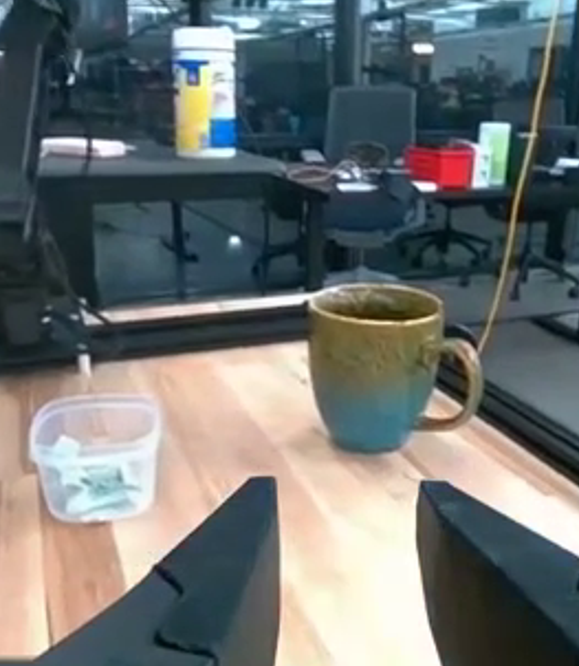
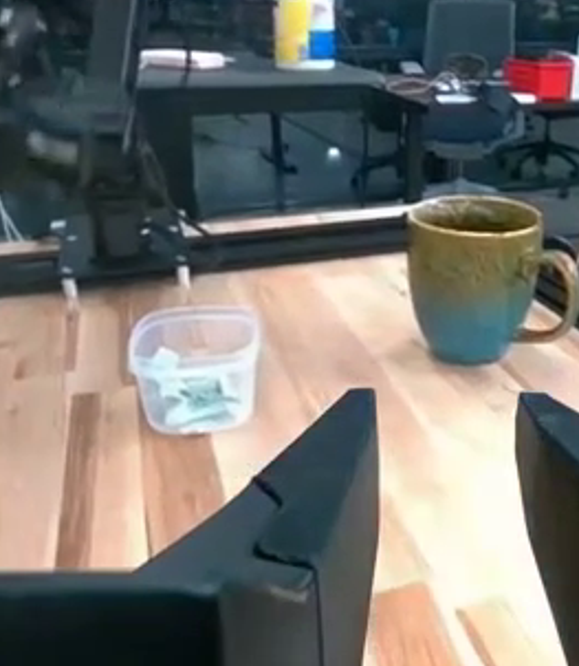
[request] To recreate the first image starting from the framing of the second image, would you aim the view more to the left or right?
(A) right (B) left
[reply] A
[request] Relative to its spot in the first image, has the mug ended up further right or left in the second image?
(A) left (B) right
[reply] B
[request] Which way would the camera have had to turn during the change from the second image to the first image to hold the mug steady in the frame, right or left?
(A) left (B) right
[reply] A
